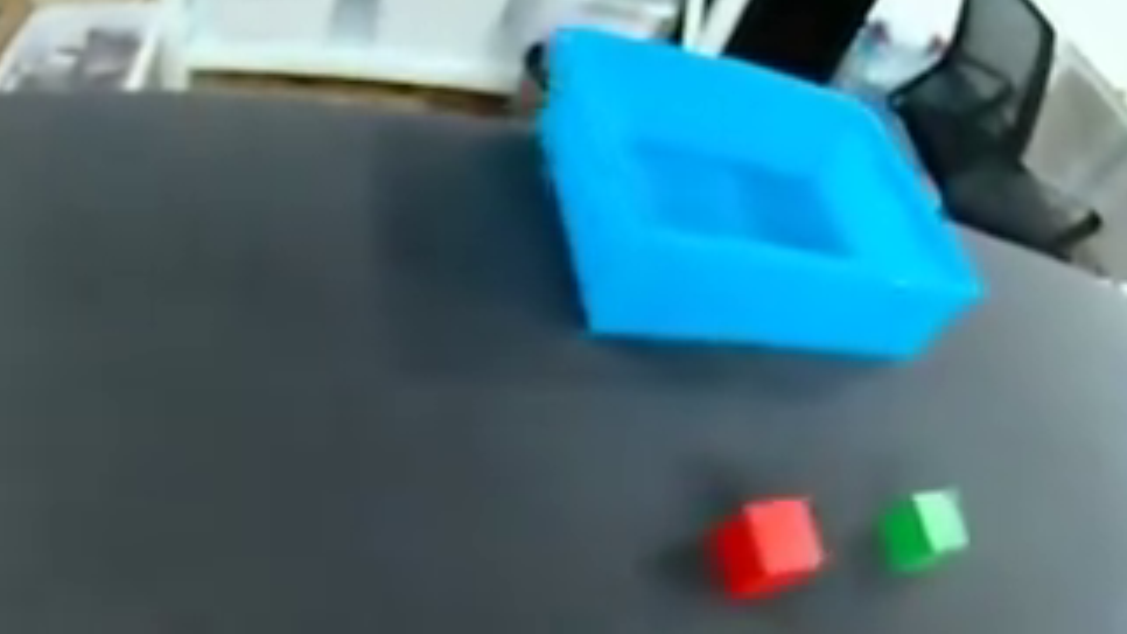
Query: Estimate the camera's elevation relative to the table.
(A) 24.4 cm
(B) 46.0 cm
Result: (A)
